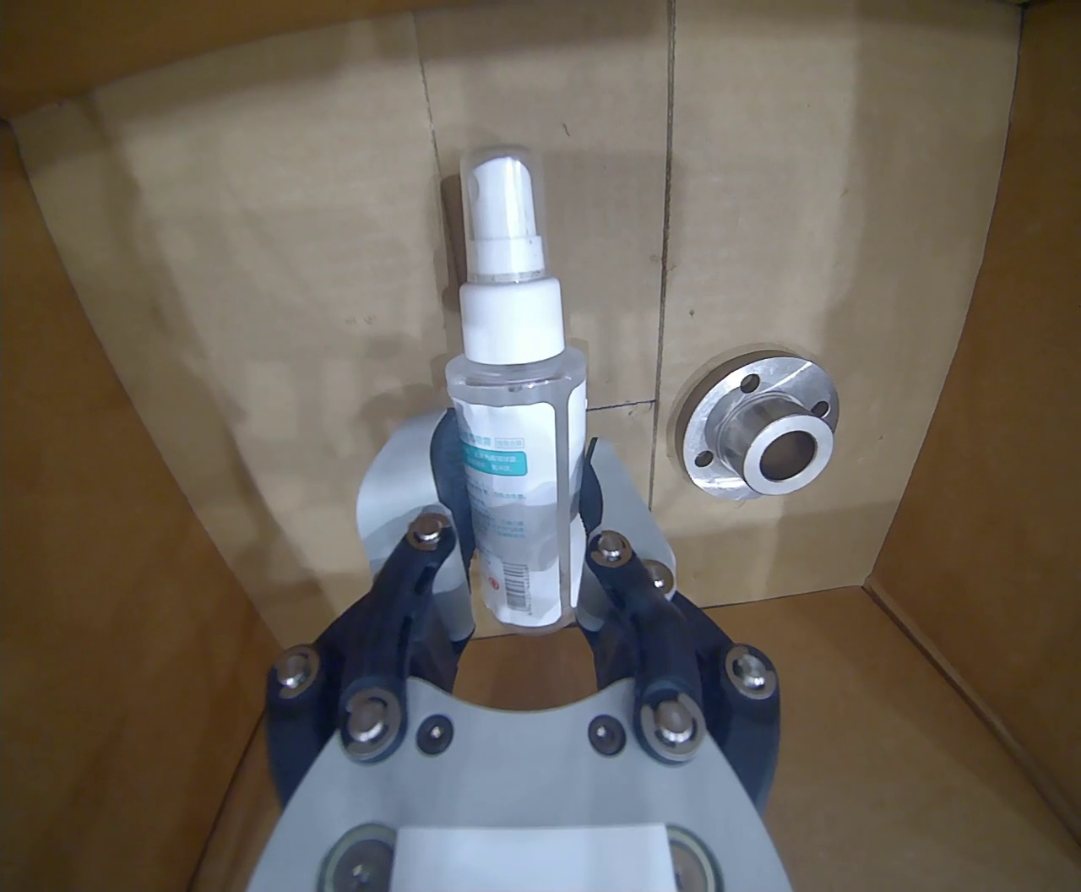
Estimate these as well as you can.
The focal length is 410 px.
Camera's view: is rightward or leftward the way to push the round metal flange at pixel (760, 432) so it ends up touching the bottle at pixel (516, 388)? -> leftward
If a tool sweeps the bottle at pixel (516, 388) leftward in the camera image, does the bottle at pixel (516, 388) get closer to the round metal flange? -> no
